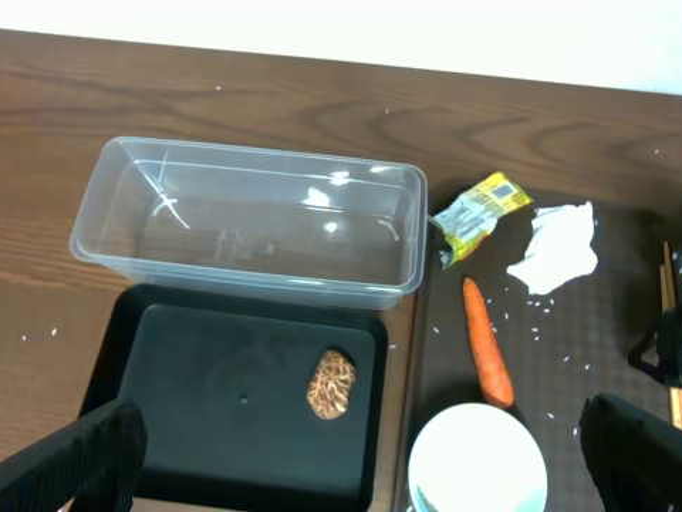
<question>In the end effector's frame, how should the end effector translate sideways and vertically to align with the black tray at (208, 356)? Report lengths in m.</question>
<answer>The alignment correction needed for the black tray at (208, 356) in gripper coordinates is 0.159 metres to the left and 0.226 metres down.</answer>
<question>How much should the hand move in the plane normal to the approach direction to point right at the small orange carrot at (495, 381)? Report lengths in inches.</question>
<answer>Move 5.0 inches to the right and 9.2 inches down.</answer>
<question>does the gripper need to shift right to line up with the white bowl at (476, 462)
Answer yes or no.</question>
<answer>Yes.</answer>
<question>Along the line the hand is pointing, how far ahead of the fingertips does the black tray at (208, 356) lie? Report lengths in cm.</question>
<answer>Approximately 30.7 centimetres.</answer>
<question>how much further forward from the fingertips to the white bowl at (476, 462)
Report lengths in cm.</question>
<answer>Still 22.8 centimetres.</answer>
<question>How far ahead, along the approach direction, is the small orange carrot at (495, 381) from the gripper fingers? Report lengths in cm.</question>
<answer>About 27.9 centimetres along the axis.</answer>
